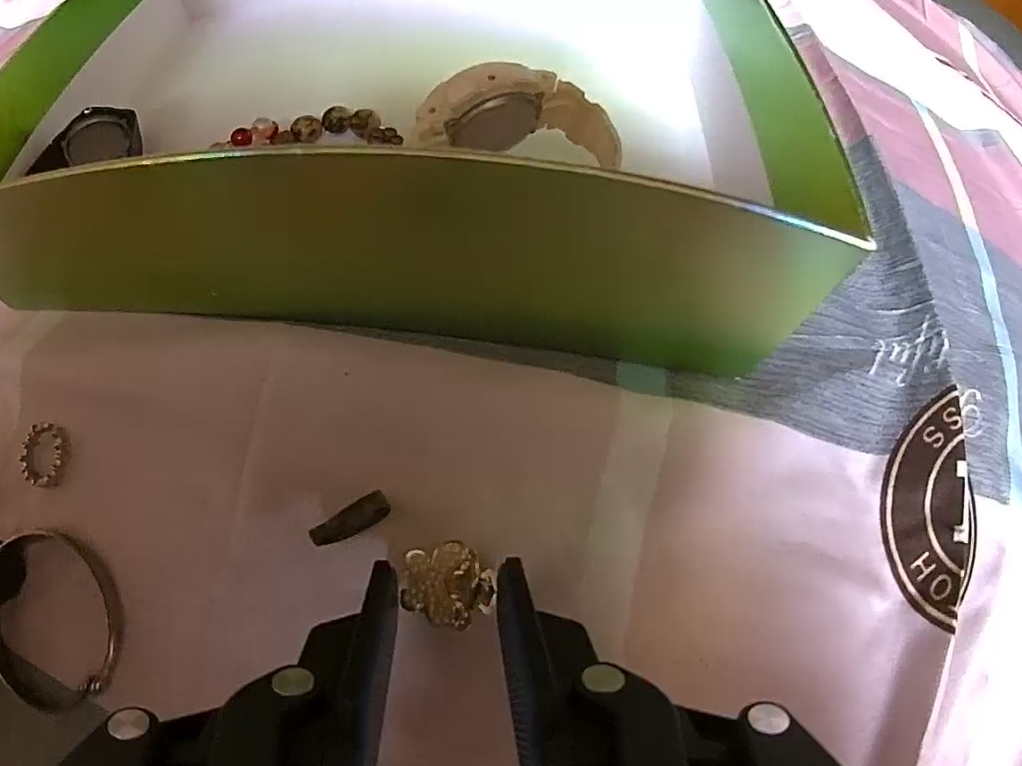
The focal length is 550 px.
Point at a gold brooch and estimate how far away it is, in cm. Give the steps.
Pixel: (445, 582)
Endpoints: (443, 627), (453, 540)
Apparent size = √((453 − 443)² + (627 − 540)²) = 88 px
Physical size ≈ 2.0 cm
Distance = focal length × physical size / apparent size = 550 × 2.0 / 88 = 12.5 cm
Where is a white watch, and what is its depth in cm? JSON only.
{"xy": [494, 103], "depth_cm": 14.3}
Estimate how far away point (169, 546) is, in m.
0.140
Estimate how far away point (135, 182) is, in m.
0.097
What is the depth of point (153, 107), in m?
0.198
